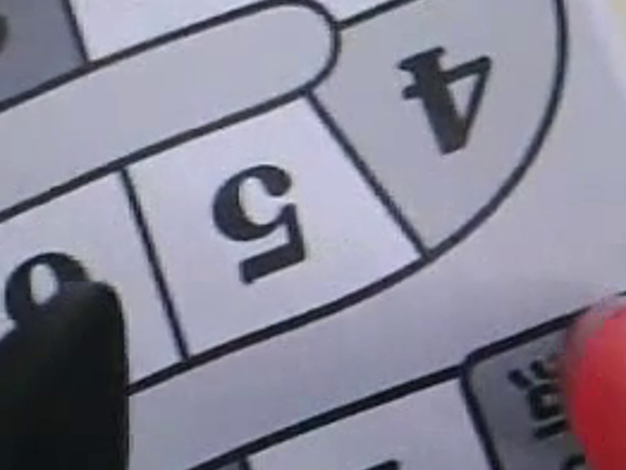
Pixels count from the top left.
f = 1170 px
Which of these is closer to the viewer: the point at (3, 430) or the point at (240, 235)?
(a) the point at (240, 235)
(b) the point at (3, 430)
Answer: b
is the point at (404, 425) further away than 20cm from cam
(a) No
(b) Yes
Answer: b
State how much farther from the camera the point at (123, 182) is than the point at (5, 404).
(a) 16.4cm
(b) 33.6cm
Answer: a
What is the depth value of the point at (321, 268)?
(a) 14.1cm
(b) 44.2cm
(c) 25.0cm
Answer: c
The point at (22, 285) is how far from the camera?
(a) 17.0cm
(b) 59.5cm
(c) 39.2cm
(d) 25.8cm
Answer: d
